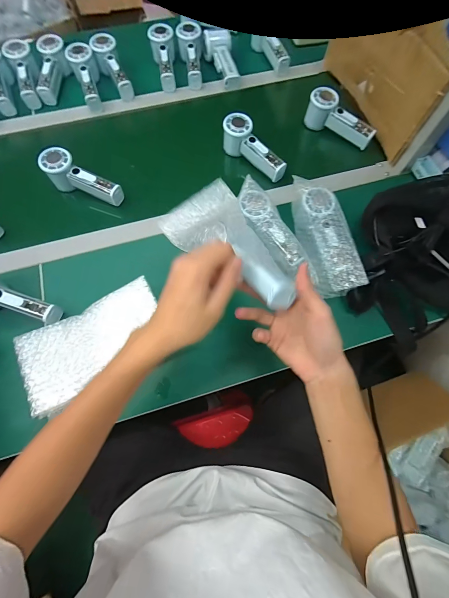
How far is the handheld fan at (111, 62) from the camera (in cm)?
64.4
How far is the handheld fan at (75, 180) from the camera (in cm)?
54.1
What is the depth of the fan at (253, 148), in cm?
56.4
